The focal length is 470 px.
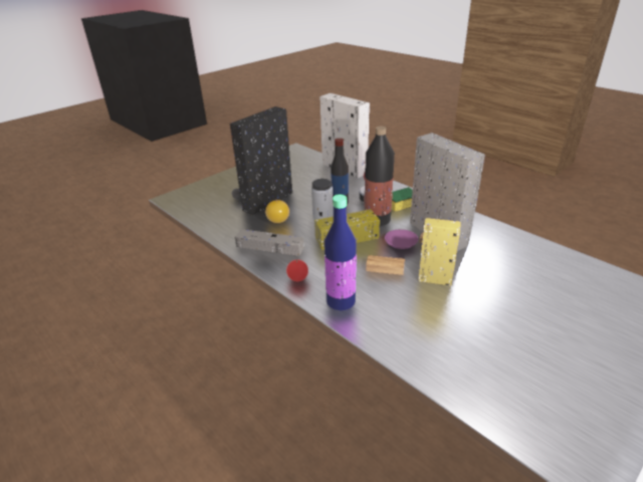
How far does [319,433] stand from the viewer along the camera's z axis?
165.6 centimetres

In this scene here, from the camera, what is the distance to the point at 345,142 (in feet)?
5.79

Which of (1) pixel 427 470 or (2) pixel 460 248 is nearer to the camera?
(2) pixel 460 248

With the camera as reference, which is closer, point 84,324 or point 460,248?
point 460,248

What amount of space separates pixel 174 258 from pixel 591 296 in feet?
6.66

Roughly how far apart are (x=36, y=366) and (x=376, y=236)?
155.1cm

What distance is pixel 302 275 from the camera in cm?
125.7

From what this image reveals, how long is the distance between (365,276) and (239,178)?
0.55 m

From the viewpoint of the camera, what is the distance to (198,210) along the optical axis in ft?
5.35

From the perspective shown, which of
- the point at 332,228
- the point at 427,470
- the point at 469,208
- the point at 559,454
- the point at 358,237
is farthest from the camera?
the point at 427,470

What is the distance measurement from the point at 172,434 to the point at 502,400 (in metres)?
1.21

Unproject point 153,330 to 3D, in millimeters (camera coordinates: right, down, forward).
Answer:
(-758, 405, 2109)

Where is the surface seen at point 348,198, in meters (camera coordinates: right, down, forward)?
(0.092, -0.148, 1.625)

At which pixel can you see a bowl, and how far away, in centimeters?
(401, 238), 143.6 centimeters

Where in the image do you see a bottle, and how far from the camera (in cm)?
[379, 177], 140.9 cm

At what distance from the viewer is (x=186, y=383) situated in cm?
185.9

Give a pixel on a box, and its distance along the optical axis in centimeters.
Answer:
(445, 184), 131.5 centimeters

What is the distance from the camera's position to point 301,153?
79.29 inches

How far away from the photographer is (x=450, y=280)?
1.24 meters

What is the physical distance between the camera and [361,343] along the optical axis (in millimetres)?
1086
